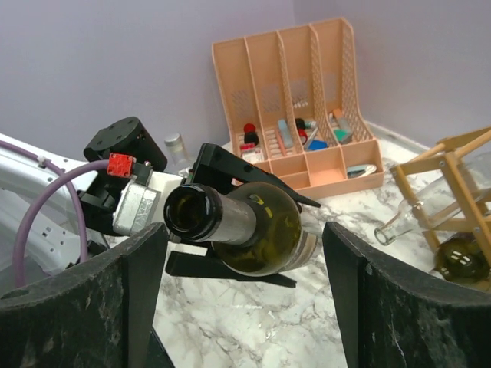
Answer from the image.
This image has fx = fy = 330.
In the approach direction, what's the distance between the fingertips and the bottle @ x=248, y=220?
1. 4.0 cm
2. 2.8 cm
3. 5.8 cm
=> 1. 4.0 cm
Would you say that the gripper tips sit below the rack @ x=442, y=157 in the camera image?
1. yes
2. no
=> 1. yes
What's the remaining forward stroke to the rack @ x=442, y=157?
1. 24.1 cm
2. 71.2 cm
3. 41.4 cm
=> 1. 24.1 cm
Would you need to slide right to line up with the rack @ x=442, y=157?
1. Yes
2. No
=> 1. Yes
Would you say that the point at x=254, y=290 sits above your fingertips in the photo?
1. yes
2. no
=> 2. no
